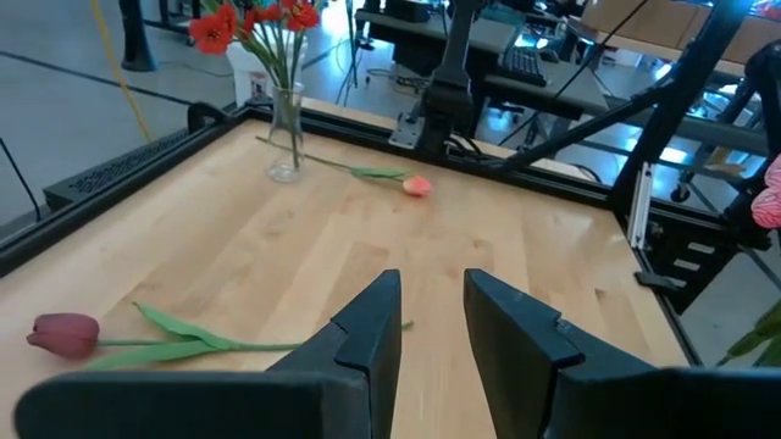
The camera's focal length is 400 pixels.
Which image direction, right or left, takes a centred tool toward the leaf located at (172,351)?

left

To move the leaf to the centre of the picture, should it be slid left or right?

right

